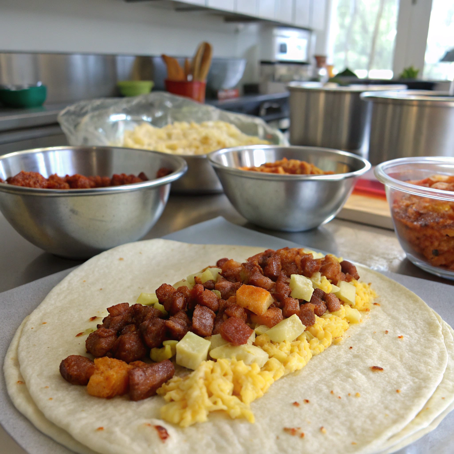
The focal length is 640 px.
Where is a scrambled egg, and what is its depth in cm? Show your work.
Pixel: (252, 378)
Endpoints: (163, 418), (375, 295)
Span in pixels = sqrt((375 - 163)^2 + (418 - 295)^2) = 245 px
Actual span ≈ 14.5 cm
Depth = focal length * actual span / span in pixels = 640 * 14.5 / 245 = 37.9 cm
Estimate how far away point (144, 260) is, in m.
0.514
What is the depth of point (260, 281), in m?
0.436
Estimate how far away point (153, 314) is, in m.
0.412
